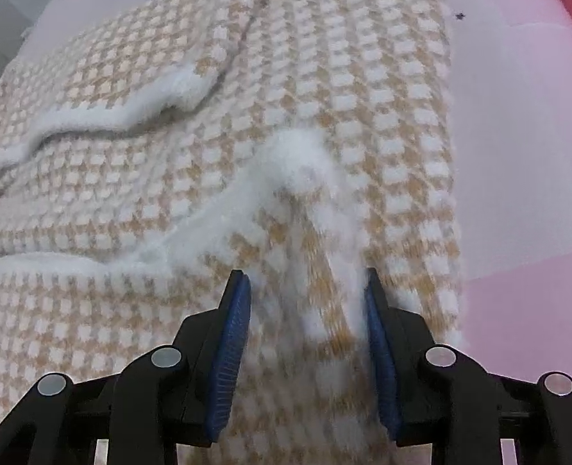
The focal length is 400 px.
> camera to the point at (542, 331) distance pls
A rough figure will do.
4in.
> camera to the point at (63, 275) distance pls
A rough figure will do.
7in.
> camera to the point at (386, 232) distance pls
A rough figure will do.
5in.
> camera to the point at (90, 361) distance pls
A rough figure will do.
6in.
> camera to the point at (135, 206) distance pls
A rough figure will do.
6in.
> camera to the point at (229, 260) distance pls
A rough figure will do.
5in.
